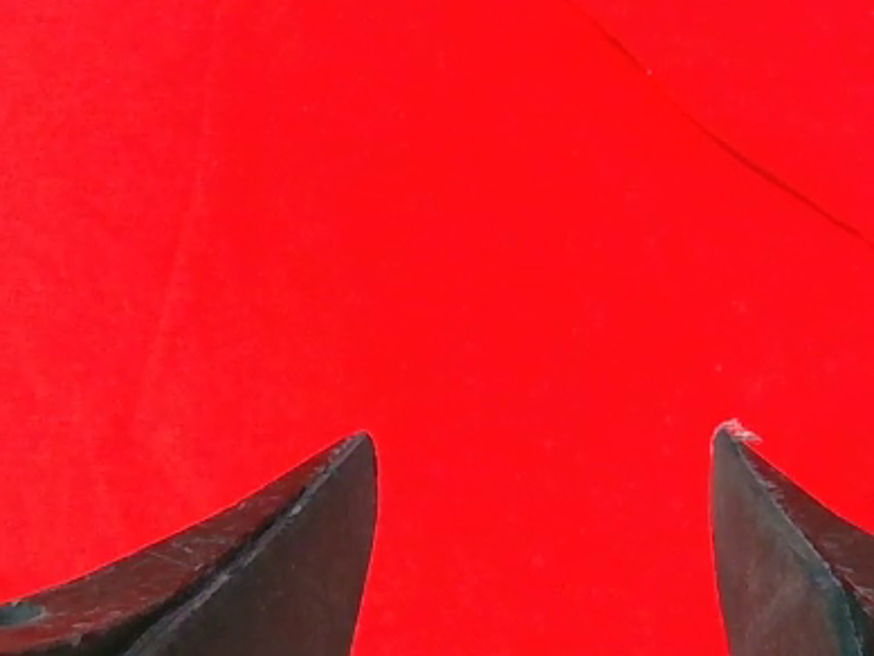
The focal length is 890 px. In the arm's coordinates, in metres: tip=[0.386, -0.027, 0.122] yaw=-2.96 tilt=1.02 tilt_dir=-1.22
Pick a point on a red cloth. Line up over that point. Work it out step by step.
Red cloth: at (531, 151)
Where the gripper would land: (659, 459)
Gap right in the picture ≈ -0.038 m
Gap up in the picture ≈ 0.093 m
Picture right, in the arm's axes = (cos(yaw), sin(yaw)) = (cos(-2.96), sin(-2.96)) = (-0.984, -0.181)
Picture up, in the arm's axes = (-sin(yaw), cos(yaw)) = (0.181, -0.984)
Move = gap right × picture right + gap up × picture up = -0.038 × (-0.984, -0.181) + 0.093 × (0.181, -0.984) = (0.054, -0.085) m
Goal = tip + move = (0.386, -0.027) + (0.054, -0.085) = (0.440, -0.112) m
Length of the move = √(0.054² + (-0.085)²) = 0.101 m
Lined up already (within 0.02 m)? 0.101 ≥ 0.02, so no
